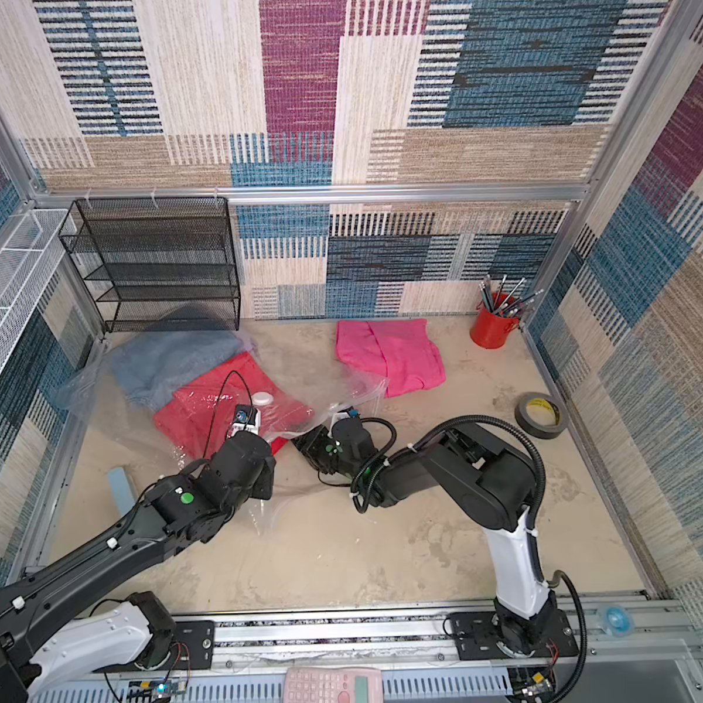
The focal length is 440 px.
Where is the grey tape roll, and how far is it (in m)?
(540, 409), 1.034 m
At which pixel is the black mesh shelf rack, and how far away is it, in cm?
(146, 263), 111.5 cm
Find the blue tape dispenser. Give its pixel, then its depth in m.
(620, 620), 0.771 m
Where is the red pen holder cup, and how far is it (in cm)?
(497, 315), 107.3 cm
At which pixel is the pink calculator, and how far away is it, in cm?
(304, 684), 70.2 cm
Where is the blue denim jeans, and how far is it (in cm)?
(152, 365), 105.0 cm
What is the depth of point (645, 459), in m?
0.85
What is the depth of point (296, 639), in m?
0.77
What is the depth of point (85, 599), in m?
0.45
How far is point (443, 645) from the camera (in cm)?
75.0
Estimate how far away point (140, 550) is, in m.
0.49
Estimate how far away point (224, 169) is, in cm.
92.7
